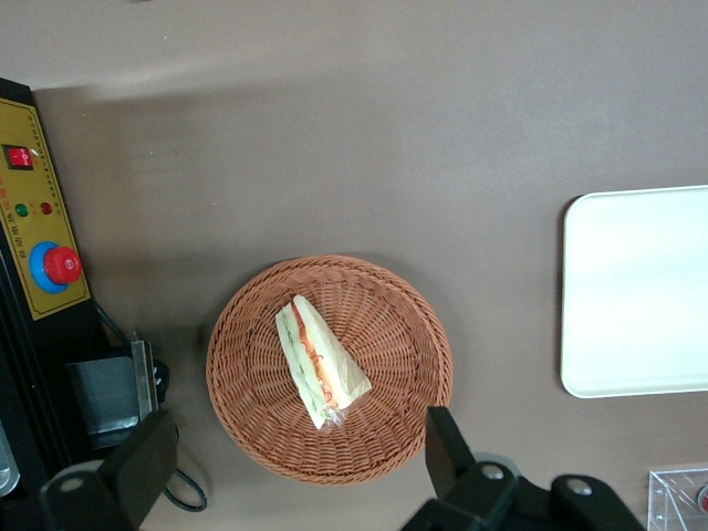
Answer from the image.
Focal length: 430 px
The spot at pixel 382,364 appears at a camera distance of 544 millimetres.
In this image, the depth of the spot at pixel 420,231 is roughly 527 millimetres.
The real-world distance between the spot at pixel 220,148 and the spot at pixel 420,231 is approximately 260 millimetres.
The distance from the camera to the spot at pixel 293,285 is 522 millimetres.
